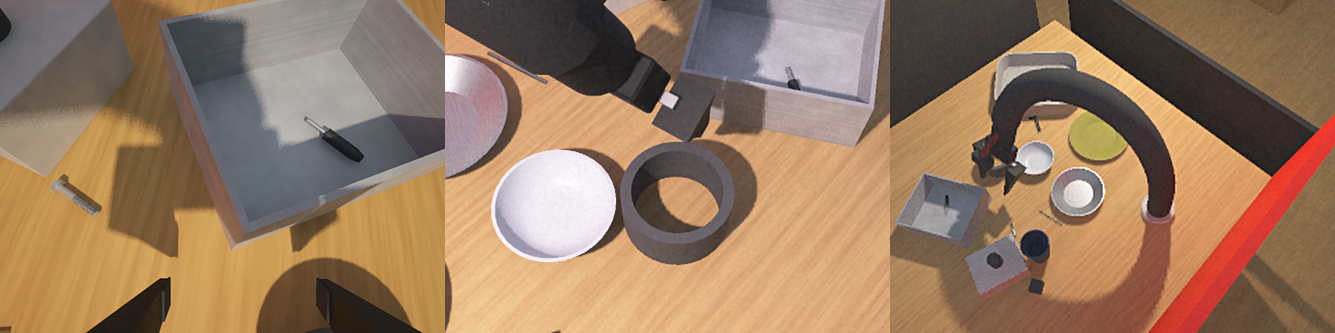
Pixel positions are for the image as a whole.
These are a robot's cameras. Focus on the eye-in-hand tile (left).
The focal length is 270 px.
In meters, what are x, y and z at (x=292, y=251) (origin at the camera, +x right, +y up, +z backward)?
(0.047, -0.057, -0.178)

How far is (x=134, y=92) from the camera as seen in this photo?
22.2 cm

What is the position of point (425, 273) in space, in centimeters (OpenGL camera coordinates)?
(13.6, -7.2, -17.7)

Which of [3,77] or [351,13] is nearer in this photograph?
[3,77]

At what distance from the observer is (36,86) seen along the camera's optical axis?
15.0 cm

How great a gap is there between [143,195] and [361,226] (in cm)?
15.5

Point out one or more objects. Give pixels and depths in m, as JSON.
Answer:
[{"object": "bolt", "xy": [73, 197], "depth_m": 0.176}, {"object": "box", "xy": [56, 76], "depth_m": 0.160}, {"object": "plug", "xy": [338, 142], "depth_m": 0.201}, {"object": "bin", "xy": [295, 80], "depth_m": 0.234}]

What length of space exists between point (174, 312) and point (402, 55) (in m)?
0.238

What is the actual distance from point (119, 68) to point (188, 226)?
0.138 meters

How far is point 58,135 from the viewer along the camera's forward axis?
0.181 metres

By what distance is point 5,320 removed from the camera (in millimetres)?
153

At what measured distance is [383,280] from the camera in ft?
0.570

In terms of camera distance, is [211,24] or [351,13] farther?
[351,13]

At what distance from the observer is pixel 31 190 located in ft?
0.603

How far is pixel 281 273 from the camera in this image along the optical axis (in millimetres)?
172

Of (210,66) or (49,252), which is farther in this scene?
(210,66)

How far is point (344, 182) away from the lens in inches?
7.77

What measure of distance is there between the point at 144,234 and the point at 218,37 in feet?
0.480
